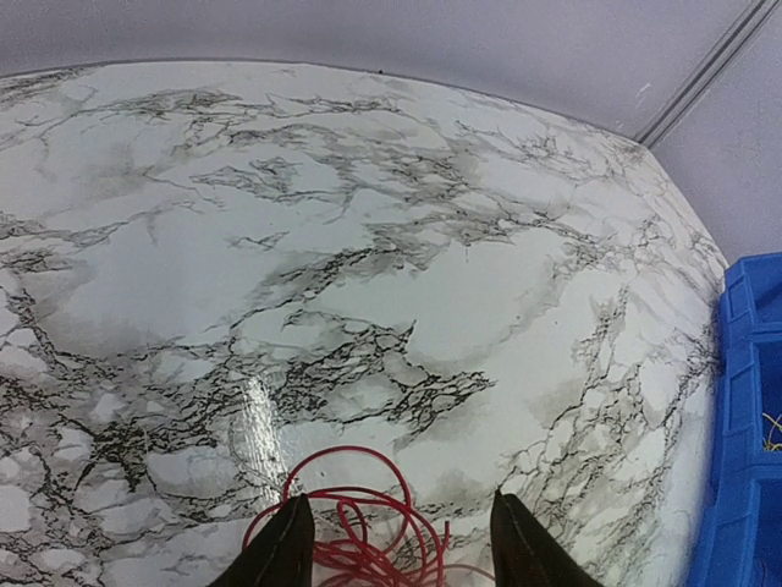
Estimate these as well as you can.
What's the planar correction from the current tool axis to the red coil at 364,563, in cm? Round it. You'd move 2 cm left and 8 cm down.
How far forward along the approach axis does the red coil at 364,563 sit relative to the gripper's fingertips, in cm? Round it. 3 cm from the fingertips.
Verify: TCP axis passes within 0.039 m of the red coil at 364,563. no
